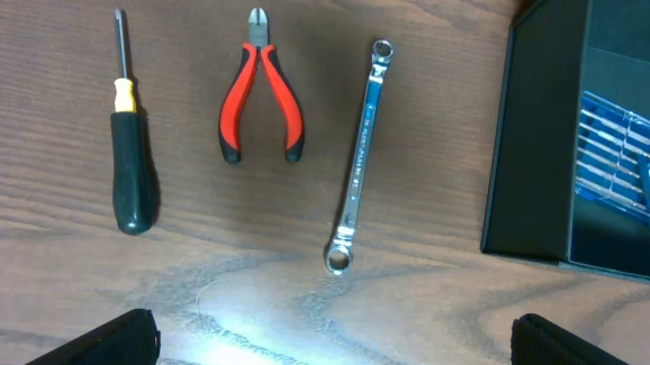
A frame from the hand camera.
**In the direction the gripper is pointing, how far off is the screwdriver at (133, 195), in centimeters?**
12.6 centimeters

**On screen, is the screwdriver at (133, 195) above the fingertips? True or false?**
True

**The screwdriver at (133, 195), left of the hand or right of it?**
Left

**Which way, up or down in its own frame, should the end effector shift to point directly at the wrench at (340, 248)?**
Down

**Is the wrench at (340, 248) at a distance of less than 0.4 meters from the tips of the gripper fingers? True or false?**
True

